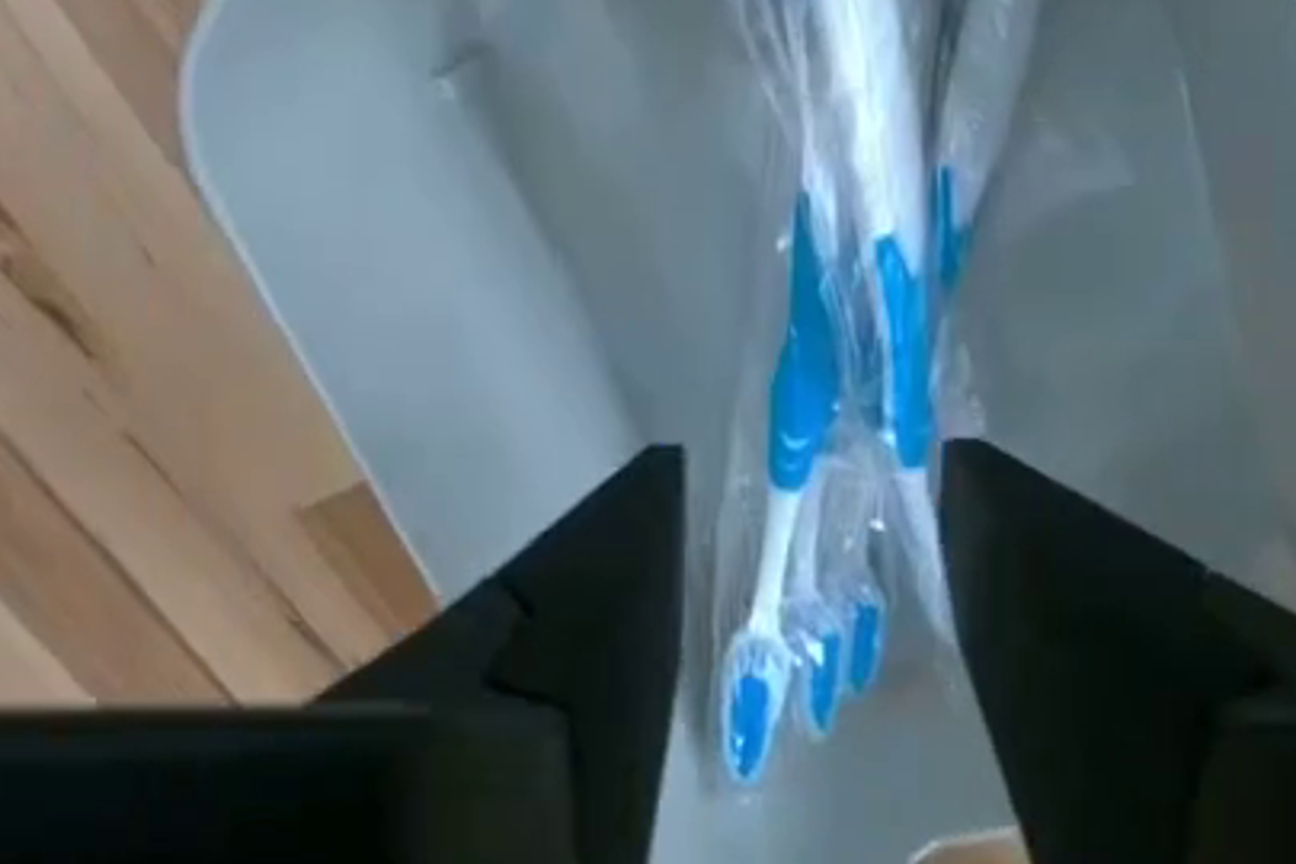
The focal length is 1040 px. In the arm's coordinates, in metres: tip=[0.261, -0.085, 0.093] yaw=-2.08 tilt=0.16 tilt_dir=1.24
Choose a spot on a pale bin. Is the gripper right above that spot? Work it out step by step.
Pale bin: pixel (395, 174)
Where the gripper would land: (861, 252)
Offset right in the picture ≈ -0.075 m
Offset up in the picture ≈ 0.013 m
Picture right, in the arm's axes = (cos(yaw), sin(yaw)) = (cos(-2.08), sin(-2.08)) = (-0.487, -0.873)
Picture up, in the arm's axes = (-sin(yaw), cos(yaw)) = (0.873, -0.487)
Move = offset right × picture right + offset up × picture up = -0.075 × (-0.487, -0.873) + 0.013 × (0.873, -0.487) = (0.048, 0.059) m
New position = tip + move = (0.261, -0.085) + (0.048, 0.059) = (0.309, -0.026) m
Length of the move = √(0.048² + 0.059²) = 0.076 m
Lined up (within 0.02 m)? 0.076 ≥ 0.02, so no
